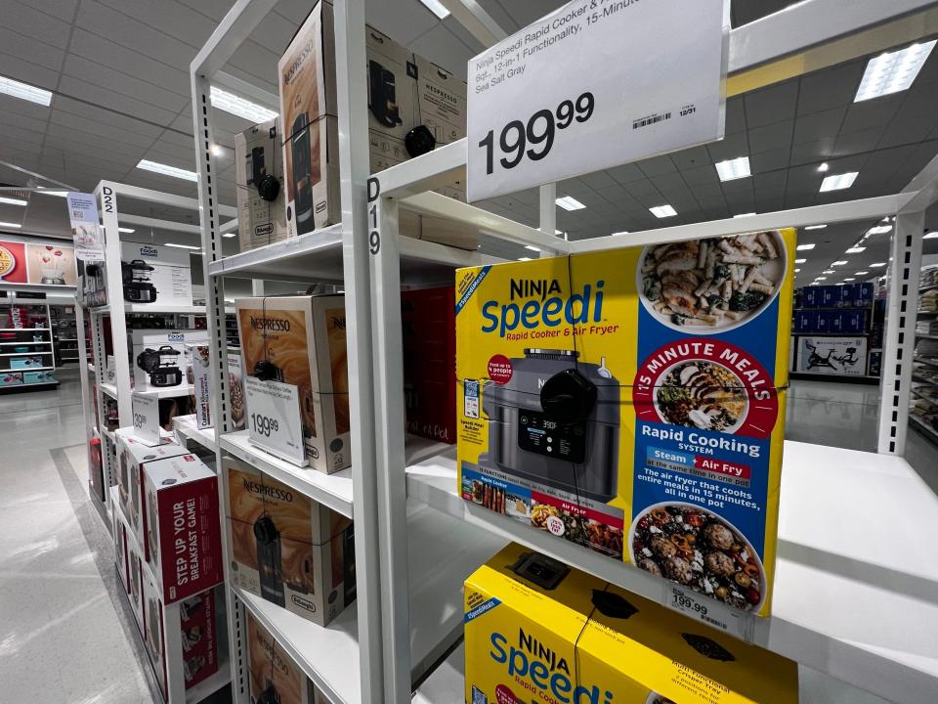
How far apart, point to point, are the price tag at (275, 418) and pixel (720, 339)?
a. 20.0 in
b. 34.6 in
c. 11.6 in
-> b
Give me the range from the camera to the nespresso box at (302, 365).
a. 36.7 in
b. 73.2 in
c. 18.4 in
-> a
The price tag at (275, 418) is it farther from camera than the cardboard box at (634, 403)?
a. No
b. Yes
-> b
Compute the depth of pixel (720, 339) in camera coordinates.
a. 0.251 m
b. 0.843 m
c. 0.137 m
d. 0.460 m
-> d
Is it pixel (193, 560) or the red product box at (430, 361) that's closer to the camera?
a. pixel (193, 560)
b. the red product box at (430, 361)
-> b
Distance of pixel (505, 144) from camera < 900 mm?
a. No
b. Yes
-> b
